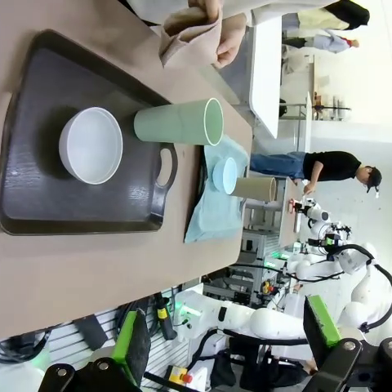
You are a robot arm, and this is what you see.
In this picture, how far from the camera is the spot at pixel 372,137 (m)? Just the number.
3.11
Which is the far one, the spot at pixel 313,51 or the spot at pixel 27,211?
spot at pixel 313,51
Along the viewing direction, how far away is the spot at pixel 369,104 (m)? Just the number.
3.07
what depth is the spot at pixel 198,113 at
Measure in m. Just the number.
0.50
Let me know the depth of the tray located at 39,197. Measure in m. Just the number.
0.42
